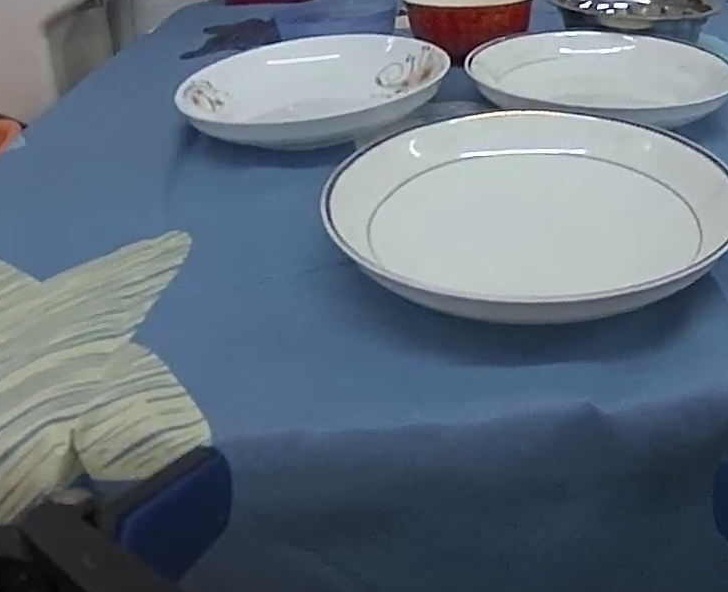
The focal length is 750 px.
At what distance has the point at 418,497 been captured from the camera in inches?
9.46

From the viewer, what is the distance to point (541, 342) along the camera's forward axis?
261mm

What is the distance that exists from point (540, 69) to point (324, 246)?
0.253m

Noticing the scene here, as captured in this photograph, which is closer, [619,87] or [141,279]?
[141,279]

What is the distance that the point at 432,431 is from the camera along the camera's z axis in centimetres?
23.5

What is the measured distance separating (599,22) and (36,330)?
1.440 ft

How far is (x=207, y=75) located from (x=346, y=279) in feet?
0.877

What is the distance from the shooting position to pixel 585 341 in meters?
0.257

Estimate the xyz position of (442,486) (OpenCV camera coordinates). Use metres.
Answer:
(0.025, 0.062, 0.238)

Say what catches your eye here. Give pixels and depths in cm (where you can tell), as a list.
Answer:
- large rimmed plate (535, 212): 33.0 cm
- steel bowl (633, 7)
- red bowl (468, 14): 51.2 cm
- plain plate (603, 78): 48.3 cm
- tabletop (556, 410): 23.3 cm
- flowered plate (314, 88): 52.3 cm

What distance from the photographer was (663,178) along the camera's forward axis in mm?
329

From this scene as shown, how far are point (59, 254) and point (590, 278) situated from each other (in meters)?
0.263

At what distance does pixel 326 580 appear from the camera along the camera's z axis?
0.838 feet

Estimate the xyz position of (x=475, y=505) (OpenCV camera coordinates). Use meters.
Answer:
(0.036, 0.070, 0.241)

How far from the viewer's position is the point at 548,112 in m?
0.373

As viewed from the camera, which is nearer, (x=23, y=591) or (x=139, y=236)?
(x=23, y=591)

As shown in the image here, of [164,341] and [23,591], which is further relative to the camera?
[164,341]

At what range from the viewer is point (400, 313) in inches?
11.33
